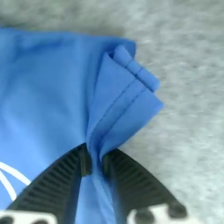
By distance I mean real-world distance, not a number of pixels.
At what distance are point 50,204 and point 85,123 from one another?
0.224 ft

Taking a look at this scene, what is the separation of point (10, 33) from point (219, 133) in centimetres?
16.3

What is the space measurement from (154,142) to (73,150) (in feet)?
0.227

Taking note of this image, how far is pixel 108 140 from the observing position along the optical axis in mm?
130

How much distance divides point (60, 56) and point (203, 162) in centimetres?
13.2

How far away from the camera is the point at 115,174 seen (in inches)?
4.11

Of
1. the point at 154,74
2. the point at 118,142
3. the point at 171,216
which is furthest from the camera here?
the point at 154,74

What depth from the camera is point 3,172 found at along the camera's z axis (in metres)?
0.158

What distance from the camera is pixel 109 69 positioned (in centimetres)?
12.9

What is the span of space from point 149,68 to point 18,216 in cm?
11.9

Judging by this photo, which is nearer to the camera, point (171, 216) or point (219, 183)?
point (171, 216)

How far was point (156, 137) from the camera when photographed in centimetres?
16.3

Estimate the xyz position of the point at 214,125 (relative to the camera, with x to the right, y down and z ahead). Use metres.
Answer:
(0.076, 0.010, 0.157)

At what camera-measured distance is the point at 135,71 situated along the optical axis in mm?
126

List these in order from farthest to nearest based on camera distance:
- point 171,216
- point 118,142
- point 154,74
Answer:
point 154,74, point 118,142, point 171,216

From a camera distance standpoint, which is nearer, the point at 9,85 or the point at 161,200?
the point at 161,200

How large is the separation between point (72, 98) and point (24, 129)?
0.041m

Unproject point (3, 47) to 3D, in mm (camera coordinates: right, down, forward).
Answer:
(-71, -42, 137)

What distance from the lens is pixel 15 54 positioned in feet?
0.458

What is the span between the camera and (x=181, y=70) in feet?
0.491

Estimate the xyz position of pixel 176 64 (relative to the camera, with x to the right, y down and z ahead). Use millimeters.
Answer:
(45, -33, 149)

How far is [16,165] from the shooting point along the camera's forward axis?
0.155 meters
